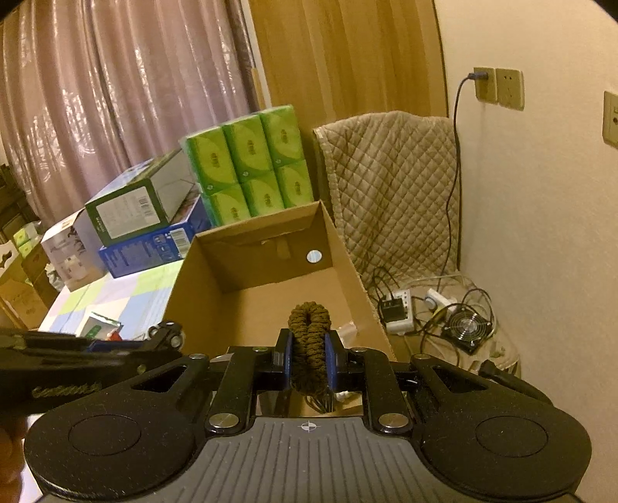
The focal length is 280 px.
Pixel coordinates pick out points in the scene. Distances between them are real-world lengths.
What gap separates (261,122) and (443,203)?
563 mm

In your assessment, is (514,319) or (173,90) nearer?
(514,319)

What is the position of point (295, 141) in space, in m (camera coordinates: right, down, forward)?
(-0.027, -0.288, 0.615)

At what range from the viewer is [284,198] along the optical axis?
671 mm

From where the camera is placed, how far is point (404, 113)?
67.2 centimetres

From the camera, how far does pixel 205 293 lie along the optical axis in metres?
0.430

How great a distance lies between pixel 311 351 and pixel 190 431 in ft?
0.280

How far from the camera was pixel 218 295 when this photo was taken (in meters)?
0.486

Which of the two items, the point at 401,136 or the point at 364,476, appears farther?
the point at 401,136

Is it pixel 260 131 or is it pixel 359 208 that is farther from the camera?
pixel 359 208

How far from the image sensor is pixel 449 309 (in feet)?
2.414

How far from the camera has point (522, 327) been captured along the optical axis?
1.986 feet

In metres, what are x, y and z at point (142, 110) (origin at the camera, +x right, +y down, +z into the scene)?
(-0.905, -0.865, 1.237)

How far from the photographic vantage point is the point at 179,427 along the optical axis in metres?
0.051

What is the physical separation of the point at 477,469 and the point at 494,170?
0.772 metres

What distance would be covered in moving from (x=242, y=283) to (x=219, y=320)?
0.084 metres

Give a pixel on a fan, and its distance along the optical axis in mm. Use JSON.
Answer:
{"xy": [467, 329], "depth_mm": 674}

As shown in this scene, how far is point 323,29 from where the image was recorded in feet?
1.790

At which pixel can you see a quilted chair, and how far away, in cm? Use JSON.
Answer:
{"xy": [390, 185], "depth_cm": 74.9}
